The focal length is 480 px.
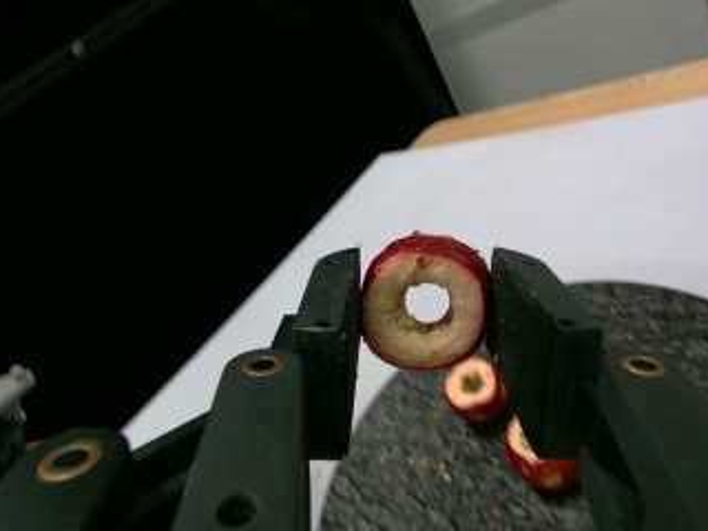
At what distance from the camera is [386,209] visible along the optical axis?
51.8cm

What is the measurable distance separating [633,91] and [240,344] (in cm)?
43.5

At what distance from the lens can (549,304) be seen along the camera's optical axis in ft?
0.255

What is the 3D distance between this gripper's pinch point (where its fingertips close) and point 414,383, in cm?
16.5

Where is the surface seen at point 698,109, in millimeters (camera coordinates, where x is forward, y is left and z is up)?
(312, -237, 107)

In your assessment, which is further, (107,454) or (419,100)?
(419,100)

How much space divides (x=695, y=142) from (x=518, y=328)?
291mm

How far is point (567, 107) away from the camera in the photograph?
451 millimetres

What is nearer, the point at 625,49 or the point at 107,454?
the point at 107,454

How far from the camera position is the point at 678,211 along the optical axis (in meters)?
0.259

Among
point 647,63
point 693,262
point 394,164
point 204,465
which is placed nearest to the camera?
point 204,465

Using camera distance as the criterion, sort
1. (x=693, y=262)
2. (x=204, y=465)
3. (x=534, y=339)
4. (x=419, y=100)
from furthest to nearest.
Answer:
(x=419, y=100) > (x=693, y=262) > (x=534, y=339) > (x=204, y=465)

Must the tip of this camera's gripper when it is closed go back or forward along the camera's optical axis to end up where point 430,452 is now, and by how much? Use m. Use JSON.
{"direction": "forward", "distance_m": 0.123}

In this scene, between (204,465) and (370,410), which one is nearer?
(204,465)

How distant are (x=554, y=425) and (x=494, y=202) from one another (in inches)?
13.12

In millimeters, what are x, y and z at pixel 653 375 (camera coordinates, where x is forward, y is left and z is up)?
(66, -43, -16)

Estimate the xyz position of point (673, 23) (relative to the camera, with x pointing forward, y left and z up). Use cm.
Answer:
(116.9, -82.1, 62.3)

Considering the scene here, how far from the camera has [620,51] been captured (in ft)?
4.253

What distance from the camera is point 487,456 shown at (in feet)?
0.706

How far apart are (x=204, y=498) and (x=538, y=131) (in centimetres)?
45.0

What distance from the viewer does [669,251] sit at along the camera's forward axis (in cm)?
24.5

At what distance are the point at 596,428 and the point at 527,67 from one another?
1673 millimetres

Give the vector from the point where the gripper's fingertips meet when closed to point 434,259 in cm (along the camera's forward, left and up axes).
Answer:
(-0.8, -0.1, 0.8)

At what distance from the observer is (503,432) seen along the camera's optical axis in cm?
21.9

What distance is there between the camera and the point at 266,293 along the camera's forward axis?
0.549 m

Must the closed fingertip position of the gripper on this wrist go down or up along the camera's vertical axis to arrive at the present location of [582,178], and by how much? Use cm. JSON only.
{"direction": "up", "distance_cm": 7.0}
